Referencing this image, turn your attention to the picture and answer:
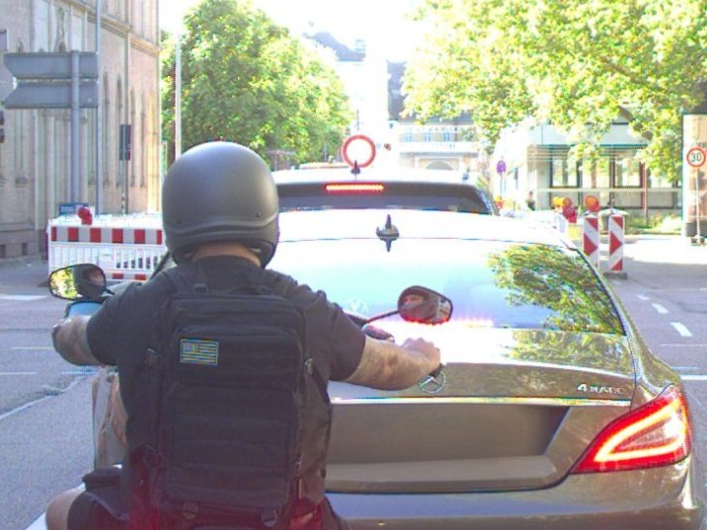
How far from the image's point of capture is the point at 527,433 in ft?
31.9

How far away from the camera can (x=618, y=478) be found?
975cm

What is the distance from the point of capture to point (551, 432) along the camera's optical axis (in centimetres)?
961

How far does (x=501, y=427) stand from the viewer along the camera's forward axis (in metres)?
9.77

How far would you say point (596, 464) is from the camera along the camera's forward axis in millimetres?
9715

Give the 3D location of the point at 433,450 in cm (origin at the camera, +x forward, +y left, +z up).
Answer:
(976, -23, -53)

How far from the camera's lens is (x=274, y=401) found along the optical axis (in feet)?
23.2

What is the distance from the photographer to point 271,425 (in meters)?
7.10

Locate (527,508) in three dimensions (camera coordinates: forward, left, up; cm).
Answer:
(966, -50, -69)

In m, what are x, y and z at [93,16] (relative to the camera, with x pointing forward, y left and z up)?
(75.67, 5.81, 5.50)

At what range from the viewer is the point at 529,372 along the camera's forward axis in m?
9.83

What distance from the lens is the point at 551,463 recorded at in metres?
9.77
